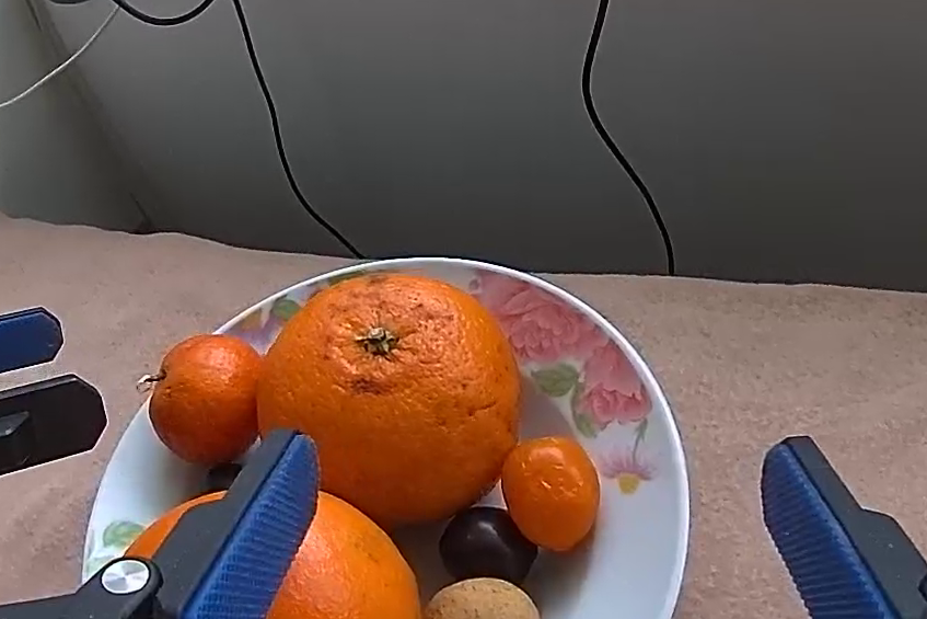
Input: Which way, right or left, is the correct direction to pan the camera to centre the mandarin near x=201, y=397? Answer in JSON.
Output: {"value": "left"}
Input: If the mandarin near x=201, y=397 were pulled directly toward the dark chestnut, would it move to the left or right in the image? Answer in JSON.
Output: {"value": "right"}
